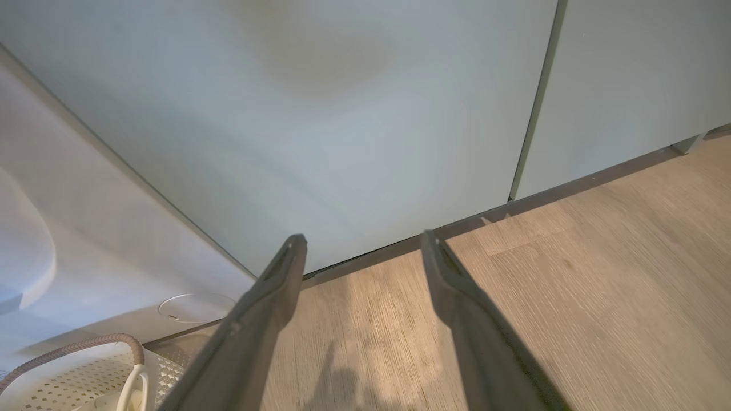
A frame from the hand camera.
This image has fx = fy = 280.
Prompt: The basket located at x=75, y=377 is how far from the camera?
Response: Somewhere near 16.7 in.

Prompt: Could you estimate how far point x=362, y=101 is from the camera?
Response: 10.1 in or so.

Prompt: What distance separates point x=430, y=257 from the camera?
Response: About 3.7 in.

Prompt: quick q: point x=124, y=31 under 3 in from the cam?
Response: no

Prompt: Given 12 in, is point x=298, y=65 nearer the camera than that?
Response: yes

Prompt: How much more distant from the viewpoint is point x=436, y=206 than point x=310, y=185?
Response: Around 3.6 in deeper.

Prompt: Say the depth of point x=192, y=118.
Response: Depth: 9.0 in.

